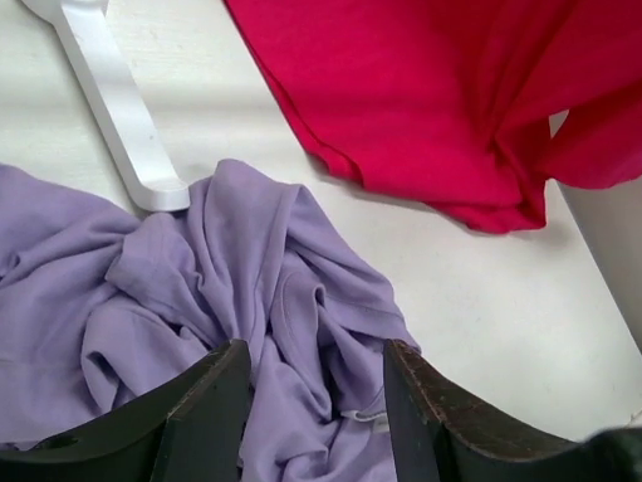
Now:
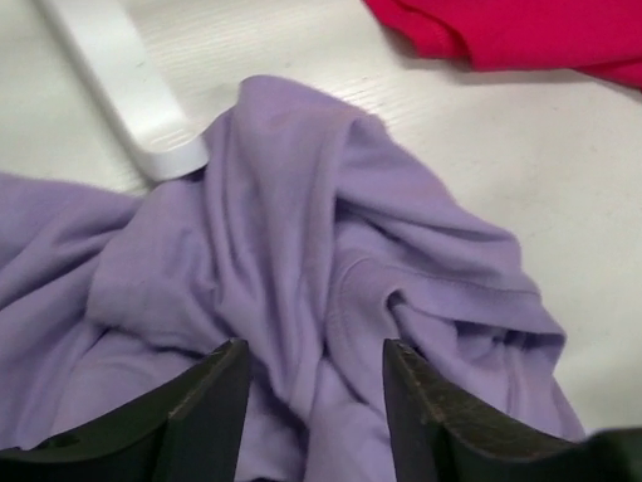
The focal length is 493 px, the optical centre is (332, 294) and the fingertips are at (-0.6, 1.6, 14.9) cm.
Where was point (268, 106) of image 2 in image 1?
[239, 175]
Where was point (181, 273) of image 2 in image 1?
[176, 264]
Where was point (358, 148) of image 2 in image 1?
[301, 205]
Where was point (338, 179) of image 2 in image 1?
[289, 220]
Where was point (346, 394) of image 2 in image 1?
[279, 357]
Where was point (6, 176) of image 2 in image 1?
[53, 183]
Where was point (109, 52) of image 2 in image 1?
[131, 124]
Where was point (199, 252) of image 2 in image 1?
[186, 254]
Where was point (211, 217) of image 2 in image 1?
[195, 235]
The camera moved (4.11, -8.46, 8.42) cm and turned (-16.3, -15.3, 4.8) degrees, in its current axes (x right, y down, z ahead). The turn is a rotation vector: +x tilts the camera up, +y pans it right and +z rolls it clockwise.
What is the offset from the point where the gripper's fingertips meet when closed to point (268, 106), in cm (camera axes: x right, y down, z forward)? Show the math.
Match in image 1: (239, 175)
Lens distortion: small
Corrected for the turn = (239, 175) rotated by (16.3, 15.3, -4.8) degrees = (353, 18)
Disparity in y = 18 − 106 = -88 px
Pixels from centre = 18 − 294 = -276 px
Depth = (focal length × move down − pixels from centre × move ahead) ÷ disparity = (493 × (-8.46) − (-276) × 8.42) ÷ (-88) = (-4170.78 − (-2323.92)) ÷ (-88) = -1846.86 ÷ (-88) = 21.0 cm
Right of the camera = (x − centre x) × depth ÷ focal length = (268 − 332) × 21.0 ÷ 493 = -2.7 cm
Down from the camera = (y − centre y) × depth ÷ focal length = (106 − 294) × 21.0 ÷ 493 = -8.0 cm
Offset = (right, down, depth) − fingertips = (-2.7, -8.0, 21.0) − (-0.6, 1.6, 14.9) = (-2.1, -9.6, 6.1) cm
Is that point where the fingertips would close? no
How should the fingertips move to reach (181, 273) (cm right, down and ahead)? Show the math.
Match in image 1: (176, 264)
Lens distortion: small
Corrected for the turn = (176, 264) rotated by (16.3, 15.3, -4.8) degrees = (301, 129)
Disparity in y = 129 − 273 = -144 px
Pixels from centre = 129 − 294 = -165 px
Depth = (focal length × move down − pixels from centre × move ahead) ÷ disparity = (493 × (-8.46) − (-165) × 8.42) ÷ (-144) = (-4170.78 − (-1389.3)) ÷ (-144) = -2781.48 ÷ (-144) = 19.3 cm
Right of the camera = (x − centre x) × depth ÷ focal length = (181 − 332) × 19.3 ÷ 493 = -5.9 cm
Down from the camera = (y − centre y) × depth ÷ focal length = (273 − 294) × 19.3 ÷ 493 = -0.8 cm
Offset = (right, down, depth) − fingertips = (-5.9, -0.8, 19.3) − (-0.6, 1.6, 14.9) = (-5.3, -2.4, 4.4) cm
Is that point where the fingertips would close? no
